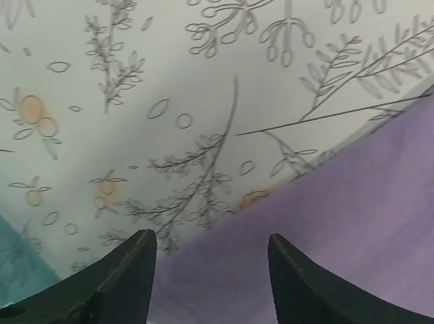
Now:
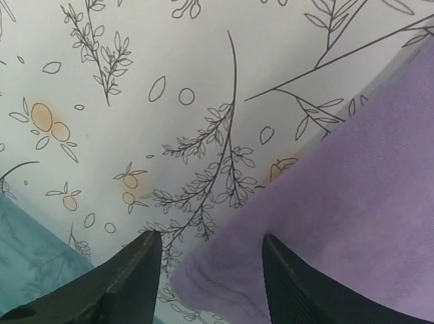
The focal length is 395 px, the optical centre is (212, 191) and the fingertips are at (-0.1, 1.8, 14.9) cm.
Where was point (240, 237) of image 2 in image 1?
[203, 255]
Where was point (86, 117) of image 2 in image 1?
[79, 119]
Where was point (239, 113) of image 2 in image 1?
[227, 145]
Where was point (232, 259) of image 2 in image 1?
[191, 275]
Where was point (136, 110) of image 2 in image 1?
[132, 123]
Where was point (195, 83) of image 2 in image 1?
[195, 111]
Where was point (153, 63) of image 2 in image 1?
[161, 86]
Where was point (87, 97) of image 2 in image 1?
[86, 101]
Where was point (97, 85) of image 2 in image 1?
[100, 92]
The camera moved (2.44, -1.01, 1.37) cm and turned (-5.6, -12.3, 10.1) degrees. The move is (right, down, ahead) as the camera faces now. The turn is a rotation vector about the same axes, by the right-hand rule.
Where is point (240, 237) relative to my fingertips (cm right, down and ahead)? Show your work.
Same point in image 1: (203, 255)
Lens distortion: small
Corrected for the turn = (203, 255) rotated by (5.6, 12.3, -10.1) degrees = (296, 210)
Shift in x = 296 − 240 = 56 px
Pixels from centre = 296 − 212 = 84 px
Depth = (focal length × move right − pixels from centre × move ahead) / shift = (395 × 2.44 − 84 × 1.37) / 56 = (963.8 − 115.08) / 56 = 848.72 / 56 = 15.2 cm
Right of the camera = (x − centre x) × depth / focal length = (240 − 212) × 15.2 / 395 = 1.1 cm
Down from the camera = (y − centre y) × depth / focal length = (237 − 191) × 15.2 / 395 = 1.8 cm
Offset = (right, down, depth) − fingertips = (1.1, 1.8, 15.2) − (-0.1, 1.8, 14.9) = (1.2, 0.0, 0.3) cm
Would closing now pinch that exact spot? yes
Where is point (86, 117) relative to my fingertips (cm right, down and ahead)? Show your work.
Same point in image 1: (79, 119)
Lens distortion: small
Corrected for the turn = (79, 119) rotated by (5.6, 12.3, -10.1) degrees = (153, 100)
Shift in x = 153 − 86 = 67 px
Pixels from centre = 153 − 212 = -59 px
Depth = (focal length × move right − pixels from centre × move ahead) / shift = (395 × 2.44 − (-59) × 1.37) / 67 = (963.8 − (-80.83)) / 67 = 1044.63 / 67 = 15.6 cm
Right of the camera = (x − centre x) × depth / focal length = (86 − 212) × 15.6 / 395 = -5.0 cm
Down from the camera = (y − centre y) × depth / focal length = (117 − 191) × 15.6 / 395 = -2.9 cm
Offset = (right, down, depth) − fingertips = (-5.0, -2.9, 15.6) − (-0.1, 1.8, 14.9) = (-4.9, -4.7, 0.7) cm
Would closing now pinch that exact spot? no
